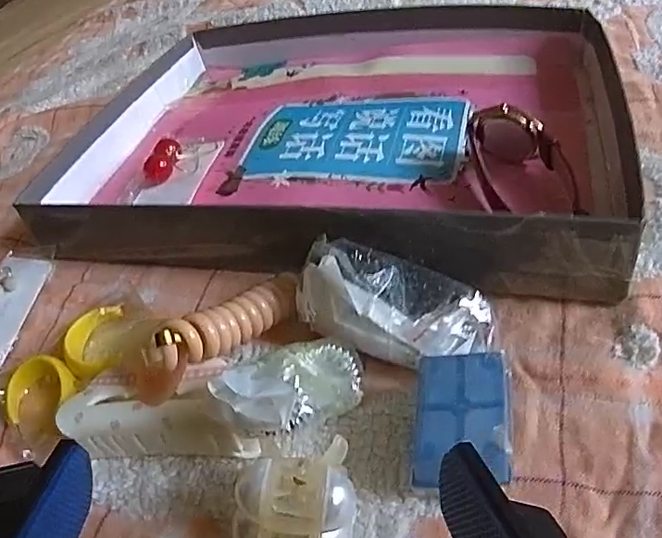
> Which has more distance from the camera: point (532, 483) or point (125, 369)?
Farther: point (125, 369)
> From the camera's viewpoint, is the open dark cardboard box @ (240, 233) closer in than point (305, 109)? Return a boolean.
true
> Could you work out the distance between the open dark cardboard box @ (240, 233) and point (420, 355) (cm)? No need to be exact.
About 9 cm, straight-line.
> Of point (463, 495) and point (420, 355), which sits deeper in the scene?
My answer is point (420, 355).
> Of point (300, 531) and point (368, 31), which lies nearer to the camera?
Point (300, 531) sits closer.
